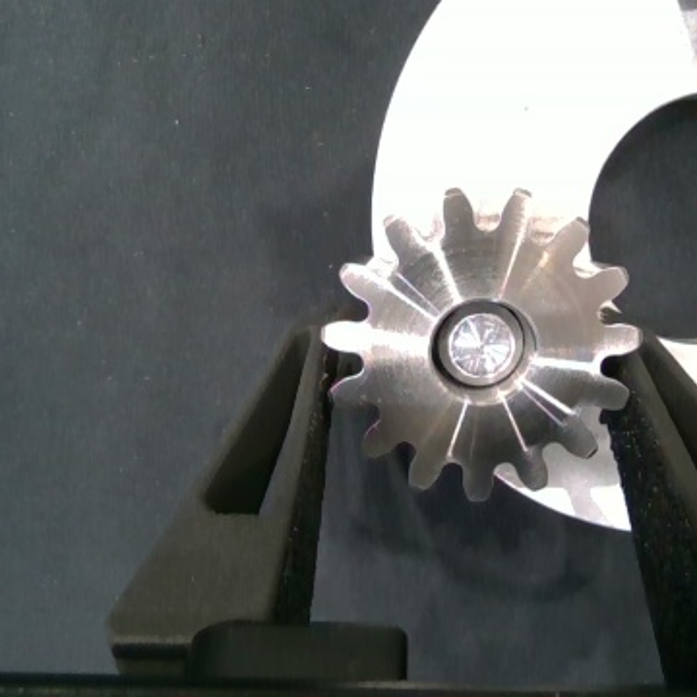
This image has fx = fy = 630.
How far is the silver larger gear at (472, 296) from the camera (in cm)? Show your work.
Actual size ≈ 4.4 cm
Edge pixels: (453, 190), (504, 462)
Apparent size = √((504 − 453)² + (462 − 190)²) = 277 px
Depth = focal length × actual size / apparent size = 630 × 4.4 / 277 = 10.0 cm
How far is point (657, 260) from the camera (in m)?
0.14
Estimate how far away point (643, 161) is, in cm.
13.2
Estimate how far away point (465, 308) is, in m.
0.10
